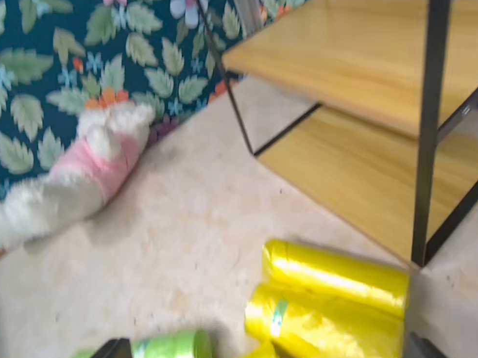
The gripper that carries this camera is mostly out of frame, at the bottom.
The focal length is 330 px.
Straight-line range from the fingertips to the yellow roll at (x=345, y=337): 19.7 centimetres.
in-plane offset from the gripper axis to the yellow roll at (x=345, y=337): Right 6.9 centimetres, then down 14.2 centimetres.
